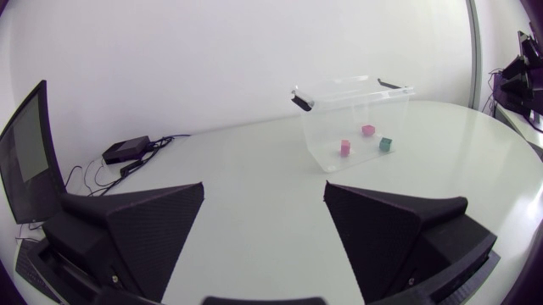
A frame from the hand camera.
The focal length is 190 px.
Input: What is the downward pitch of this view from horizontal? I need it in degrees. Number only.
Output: 30
